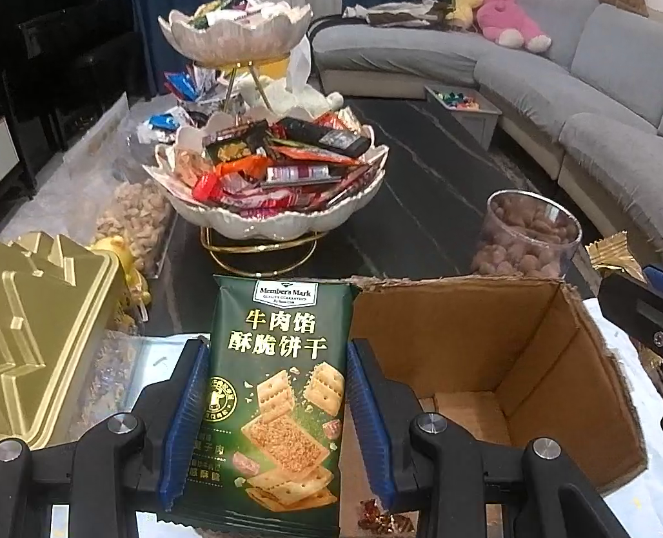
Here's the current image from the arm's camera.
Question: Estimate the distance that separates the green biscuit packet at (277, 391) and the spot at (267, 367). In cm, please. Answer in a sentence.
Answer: The green biscuit packet at (277, 391) and the spot at (267, 367) are 0.8 cm apart.

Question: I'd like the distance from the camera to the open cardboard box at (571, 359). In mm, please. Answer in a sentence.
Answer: The open cardboard box at (571, 359) lies at roughly 236 mm from the camera.

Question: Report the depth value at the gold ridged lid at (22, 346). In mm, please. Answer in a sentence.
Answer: The distance between the lens and the gold ridged lid at (22, 346) is 204 mm.

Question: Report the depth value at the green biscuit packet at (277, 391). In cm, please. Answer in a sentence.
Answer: Seen from the camera, the green biscuit packet at (277, 391) lies at a depth of 11.1 cm.

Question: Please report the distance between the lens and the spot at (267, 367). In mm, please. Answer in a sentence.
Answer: The spot at (267, 367) appears at a camera distance of 115 mm.

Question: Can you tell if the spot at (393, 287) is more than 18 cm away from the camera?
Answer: Yes

